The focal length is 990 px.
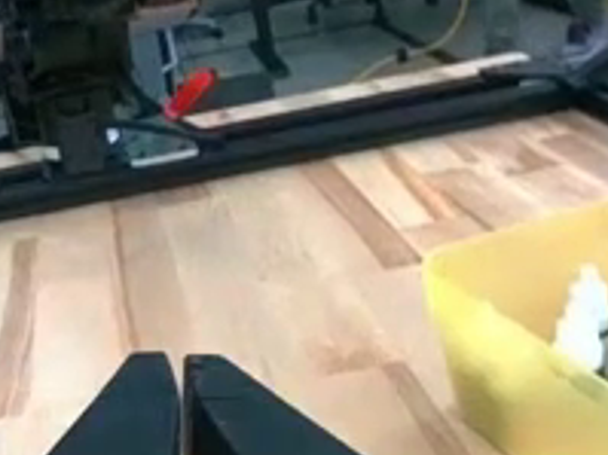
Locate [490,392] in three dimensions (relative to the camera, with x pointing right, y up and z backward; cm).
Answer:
(6.7, -6.2, -39.8)

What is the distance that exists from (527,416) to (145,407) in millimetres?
307

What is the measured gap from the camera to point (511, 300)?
434mm

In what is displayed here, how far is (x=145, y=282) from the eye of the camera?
590 millimetres

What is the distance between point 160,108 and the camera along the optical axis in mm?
812

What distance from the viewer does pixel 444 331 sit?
16.28 inches

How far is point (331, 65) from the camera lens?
13.908ft

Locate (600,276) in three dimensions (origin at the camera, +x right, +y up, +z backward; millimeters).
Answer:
(117, -20, -440)

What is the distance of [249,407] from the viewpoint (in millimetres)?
93

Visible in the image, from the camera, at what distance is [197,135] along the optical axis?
30.10 inches

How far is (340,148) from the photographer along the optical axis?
76.5 centimetres

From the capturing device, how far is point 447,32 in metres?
4.512

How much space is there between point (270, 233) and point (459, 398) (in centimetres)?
23.4

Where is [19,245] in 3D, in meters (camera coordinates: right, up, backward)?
(-0.197, -0.013, -0.668)
